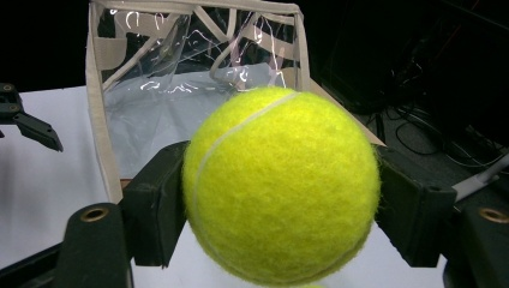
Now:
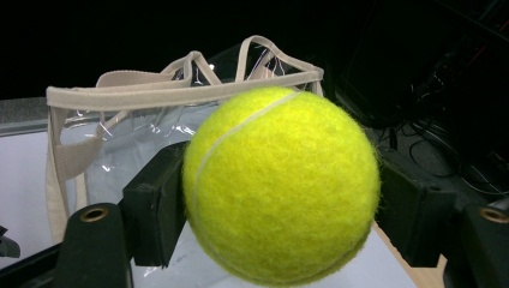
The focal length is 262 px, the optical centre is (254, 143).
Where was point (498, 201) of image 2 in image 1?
[480, 172]
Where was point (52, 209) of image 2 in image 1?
[91, 94]
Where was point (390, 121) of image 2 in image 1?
[375, 107]
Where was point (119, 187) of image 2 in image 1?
[131, 129]
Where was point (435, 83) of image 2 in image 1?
[414, 68]
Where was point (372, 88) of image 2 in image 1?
[356, 76]
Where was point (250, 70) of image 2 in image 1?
[240, 28]
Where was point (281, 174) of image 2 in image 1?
moved
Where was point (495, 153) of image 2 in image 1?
[475, 130]
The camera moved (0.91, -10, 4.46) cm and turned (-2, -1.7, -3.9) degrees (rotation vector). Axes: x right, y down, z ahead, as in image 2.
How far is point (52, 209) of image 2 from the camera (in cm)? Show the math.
Same point in image 1: (91, 94)
Lens distortion: small
With the camera's turn undone = (91, 94) rotated by (2, 1.7, 3.9) degrees = (104, 75)
Shift in y = 75 − 209 = -134 px
Pixels from centre = 75 − 143 = -68 px
Depth = (focal length × move down − pixels from centre × move ahead) / shift = (262 × (-10) − (-68) × 4.46) / (-134) = (-2620 − (-303.28)) / (-134) = -2316.72 / (-134) = 17.3 cm
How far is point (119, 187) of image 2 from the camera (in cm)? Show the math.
Same point in image 1: (131, 129)
Lens distortion: small
With the camera's turn undone = (131, 129) rotated by (2, 1.7, 3.9) degrees = (142, 112)
Shift in y = 112 − 187 = -75 px
Pixels from centre = 112 − 143 = -31 px
Depth = (focal length × move down − pixels from centre × move ahead) / shift = (262 × (-10) − (-31) × 4.46) / (-75) = (-2620 − (-138.26)) / (-75) = -2481.74 / (-75) = 33.1 cm
